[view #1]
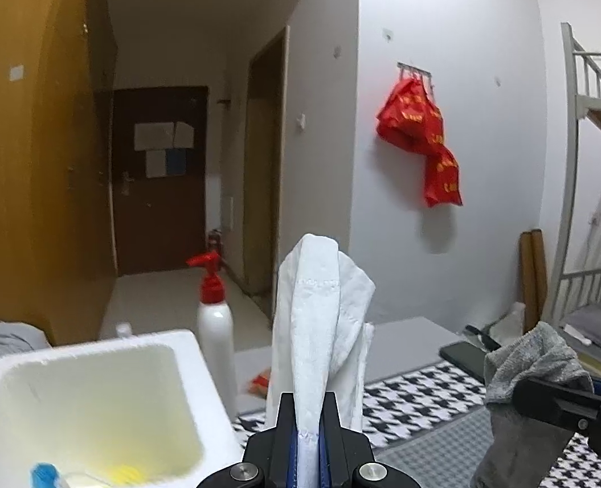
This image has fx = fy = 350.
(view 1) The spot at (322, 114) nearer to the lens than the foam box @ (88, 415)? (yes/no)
No.
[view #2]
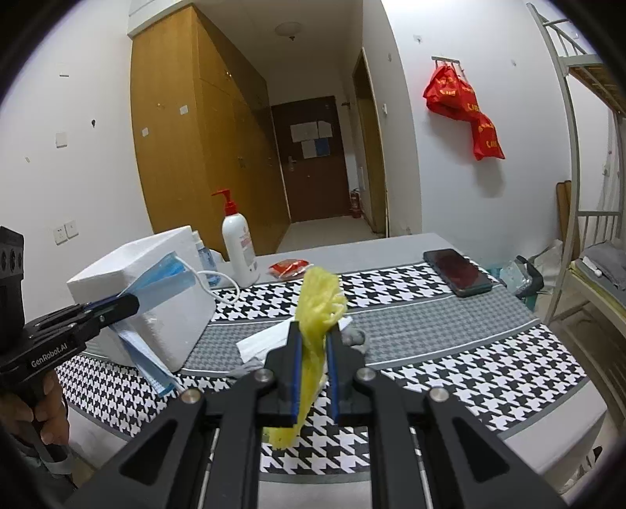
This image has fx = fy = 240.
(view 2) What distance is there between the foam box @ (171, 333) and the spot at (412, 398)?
1.0 ft.
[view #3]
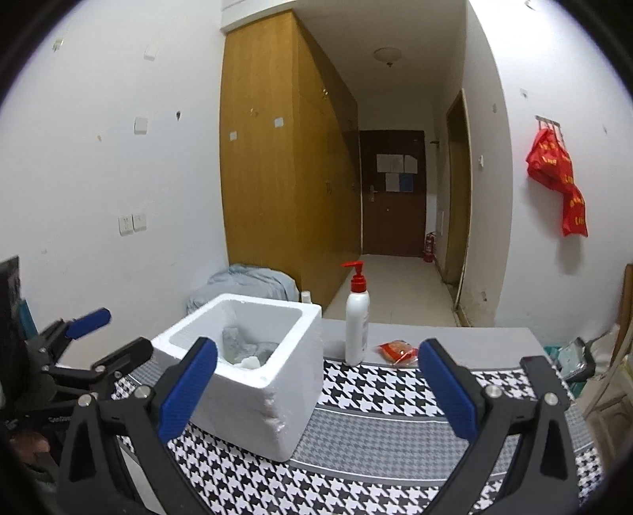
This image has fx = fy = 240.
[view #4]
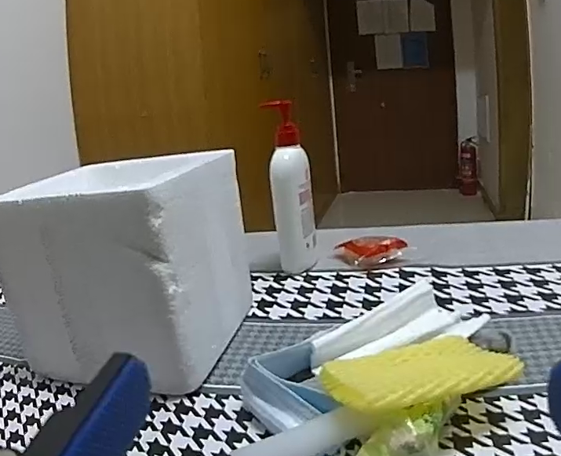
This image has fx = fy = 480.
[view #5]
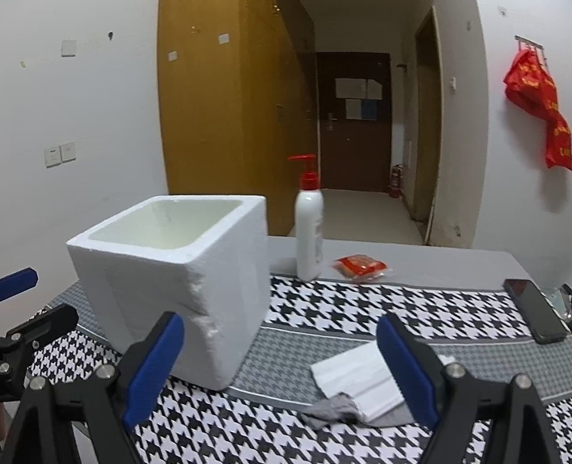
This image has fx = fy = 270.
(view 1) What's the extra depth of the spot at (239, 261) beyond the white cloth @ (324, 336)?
9.9 ft.
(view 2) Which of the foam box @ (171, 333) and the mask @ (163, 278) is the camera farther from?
The foam box.
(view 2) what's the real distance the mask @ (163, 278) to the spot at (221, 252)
4.9 ft.
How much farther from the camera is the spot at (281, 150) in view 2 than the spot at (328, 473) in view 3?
10.9 ft.
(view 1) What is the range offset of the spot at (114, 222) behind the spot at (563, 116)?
5.2 ft.
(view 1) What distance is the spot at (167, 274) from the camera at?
11.7 ft.
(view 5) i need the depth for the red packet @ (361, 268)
1.4 ft.
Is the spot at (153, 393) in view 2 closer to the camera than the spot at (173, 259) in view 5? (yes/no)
No.
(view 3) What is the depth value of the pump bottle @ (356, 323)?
1.4 ft.
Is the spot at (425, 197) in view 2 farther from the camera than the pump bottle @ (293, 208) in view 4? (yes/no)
Yes.
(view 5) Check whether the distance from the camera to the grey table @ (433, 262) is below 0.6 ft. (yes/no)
No.
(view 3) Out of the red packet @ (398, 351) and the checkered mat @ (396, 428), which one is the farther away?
The red packet.
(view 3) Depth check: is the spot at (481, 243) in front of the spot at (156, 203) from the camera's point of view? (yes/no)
No.
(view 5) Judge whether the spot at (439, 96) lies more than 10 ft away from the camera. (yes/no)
No.
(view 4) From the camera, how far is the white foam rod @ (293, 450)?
0.9 ft.
